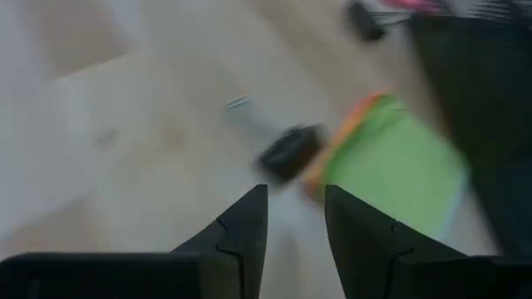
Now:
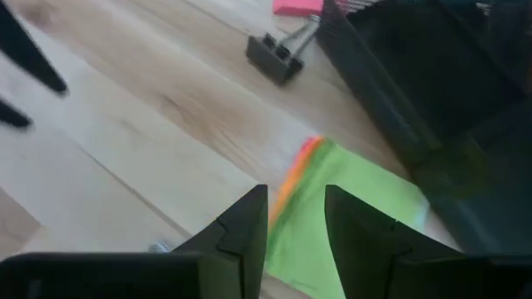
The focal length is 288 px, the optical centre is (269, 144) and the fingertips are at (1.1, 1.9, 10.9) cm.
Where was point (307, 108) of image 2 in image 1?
[382, 67]
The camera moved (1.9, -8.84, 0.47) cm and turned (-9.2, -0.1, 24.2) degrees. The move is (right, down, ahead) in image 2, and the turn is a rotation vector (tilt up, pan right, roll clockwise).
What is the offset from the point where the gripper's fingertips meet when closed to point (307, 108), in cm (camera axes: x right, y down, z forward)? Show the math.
Same point in image 1: (382, 67)
Lens distortion: small
Without the rotation = (382, 67) rotated by (9.2, 0.1, -24.2) degrees = (336, -28)
Shift in y = -28 − 108 = -136 px
Pixels from centre = -28 − 144 = -172 px
Depth = (focal length × move down − pixels from centre × move ahead) / shift = (288 × (-8.84) − (-172) × 0.47) / (-136) = (-2545.92 − (-80.84)) / (-136) = -2465.08 / (-136) = 18.1 cm
Right of the camera = (x − centre x) × depth / focal length = (307 − 269) × 18.1 / 288 = 2.4 cm
Down from the camera = (y − centre y) × depth / focal length = (108 − 144) × 18.1 / 288 = -2.3 cm
From the fingertips = (right, down, depth) − fingertips = (2.4, -2.3, 18.1) − (1.1, 1.9, 10.9) = (1.3, -4.2, 7.2) cm
Between the fingers? no
